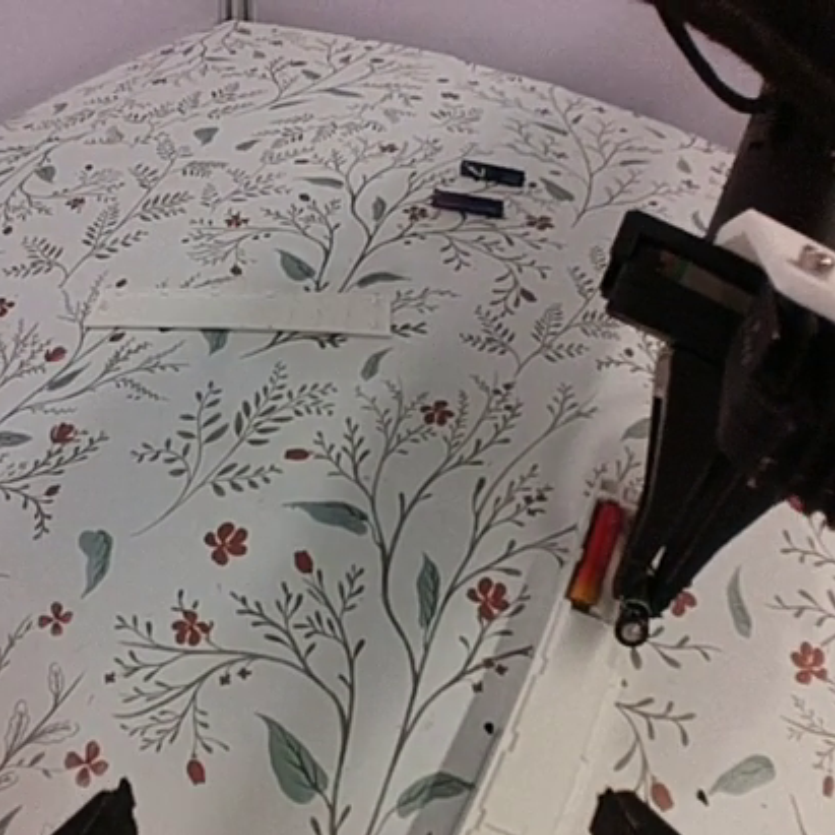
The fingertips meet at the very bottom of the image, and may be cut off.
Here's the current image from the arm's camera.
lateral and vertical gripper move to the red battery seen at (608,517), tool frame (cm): right: 8.6; down: 2.5
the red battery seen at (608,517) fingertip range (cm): 16.9
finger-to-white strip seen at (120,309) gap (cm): 29.2
